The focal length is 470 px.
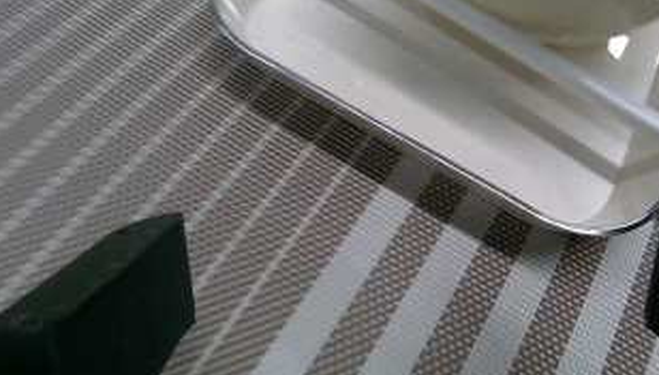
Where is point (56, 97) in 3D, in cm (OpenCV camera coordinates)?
(-8.2, -2.7, 15.0)

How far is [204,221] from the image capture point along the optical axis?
0.439 ft

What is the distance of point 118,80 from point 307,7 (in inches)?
2.61

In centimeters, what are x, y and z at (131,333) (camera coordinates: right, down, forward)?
(-2.9, 2.2, 7.1)

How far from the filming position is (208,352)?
11.9 centimetres

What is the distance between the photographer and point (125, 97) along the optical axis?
0.494 feet

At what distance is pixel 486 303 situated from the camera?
0.126 m

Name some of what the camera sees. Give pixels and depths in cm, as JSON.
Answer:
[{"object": "chopstick", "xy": [612, 97], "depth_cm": 13.1}, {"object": "plate", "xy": [351, 73], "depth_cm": 15.5}]

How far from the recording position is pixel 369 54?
15.9 centimetres

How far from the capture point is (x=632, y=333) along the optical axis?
12.3cm

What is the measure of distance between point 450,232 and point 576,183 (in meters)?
0.046

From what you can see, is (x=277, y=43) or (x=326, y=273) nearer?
(x=326, y=273)

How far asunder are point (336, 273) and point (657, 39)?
154 millimetres

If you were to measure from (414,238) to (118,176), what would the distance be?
86 millimetres

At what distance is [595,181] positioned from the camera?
0.141 m

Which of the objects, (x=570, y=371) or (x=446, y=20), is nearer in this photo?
(x=570, y=371)

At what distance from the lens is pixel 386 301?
12.6 centimetres

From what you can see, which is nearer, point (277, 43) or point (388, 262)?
point (388, 262)
